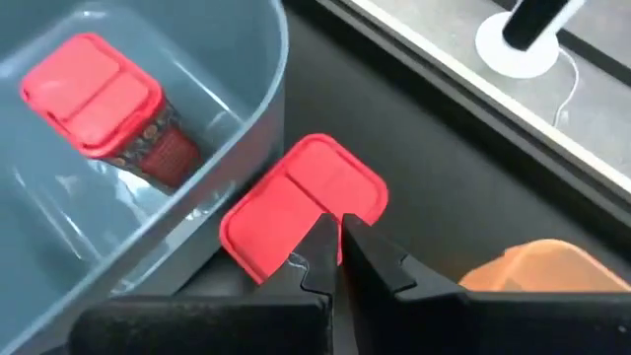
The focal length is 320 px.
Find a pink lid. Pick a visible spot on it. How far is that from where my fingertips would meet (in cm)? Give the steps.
Where the fingertips would meet: pixel (345, 228), depth ≈ 10.9 cm
Pink lid: pixel (97, 98), depth ≈ 14.9 cm
Forward = object depth - fingertip depth = 14.9 - 10.9 = 4.0 cm
Right of the fingertips ≈ -11.3 cm
Down from the fingertips ≈ -5.4 cm
Distance = sqrt(forward^2 + right^2 + down^2) = sqrt(4.0^2 + (-11.3)^2 + (-5.4)^2) = 13.1 cm
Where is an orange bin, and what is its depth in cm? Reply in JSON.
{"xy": [546, 265], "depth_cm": 14.1}
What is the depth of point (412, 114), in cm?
23.1
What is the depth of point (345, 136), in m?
0.229
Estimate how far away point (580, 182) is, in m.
0.196
